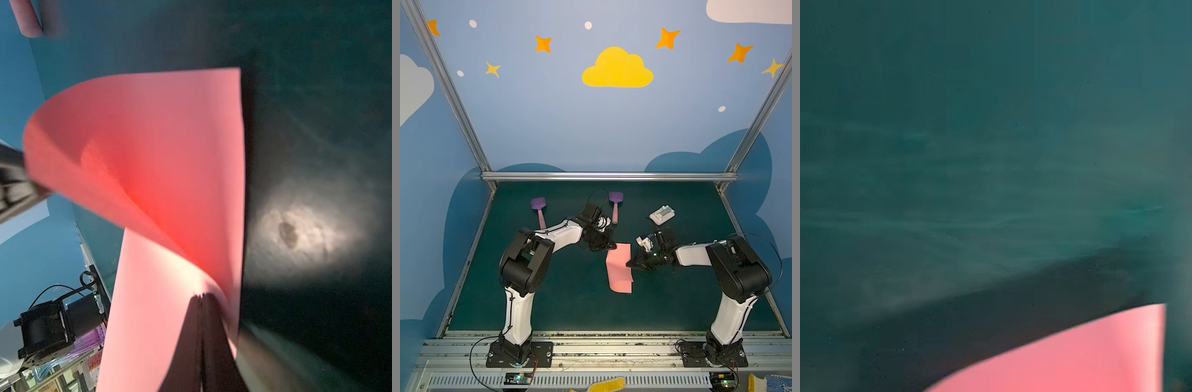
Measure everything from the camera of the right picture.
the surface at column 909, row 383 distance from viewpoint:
10.9cm
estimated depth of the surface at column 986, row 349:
11.8cm
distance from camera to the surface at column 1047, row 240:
12.6cm
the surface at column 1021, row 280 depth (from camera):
12.3cm
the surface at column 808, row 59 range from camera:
10.3cm
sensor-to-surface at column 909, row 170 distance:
11.0cm
